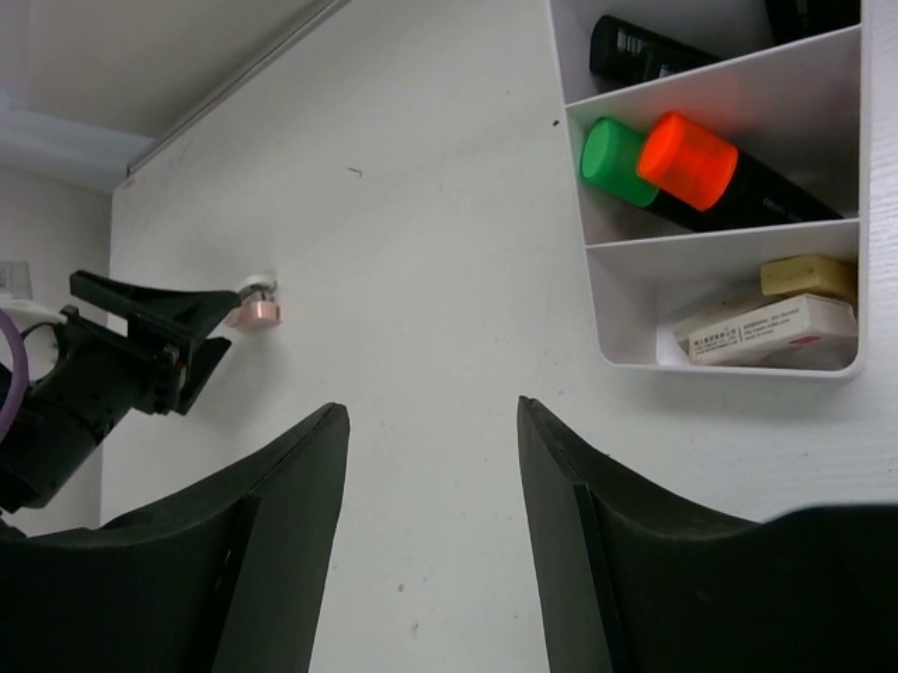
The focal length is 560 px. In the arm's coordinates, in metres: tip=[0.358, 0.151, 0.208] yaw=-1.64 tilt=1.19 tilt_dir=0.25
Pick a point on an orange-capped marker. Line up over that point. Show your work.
Orange-capped marker: at (691, 161)
Spot straight below the gripper: (662, 431)
Offset right in the image: about 0.050 m
Offset up in the image: about 0.096 m
Image right, in the arm's axes = (cos(yaw), sin(yaw)) = (cos(-1.64), sin(-1.64)) = (-0.069, -0.998)
Image up, in the arm's axes = (-sin(yaw), cos(yaw)) = (0.998, -0.069)
Move = offset right * image right + offset up * image up = 0.050 * (-0.069, -0.998) + 0.096 * (0.998, -0.069) = (0.092, -0.057) m
Goal = tip + move = (0.358, 0.151) + (0.092, -0.057) = (0.450, 0.094) m
Length of the move = sqrt(0.092^2 + (-0.057)^2) = 0.108 m
Lined up already (within 0.02 m)? 0.108 >= 0.02, so no
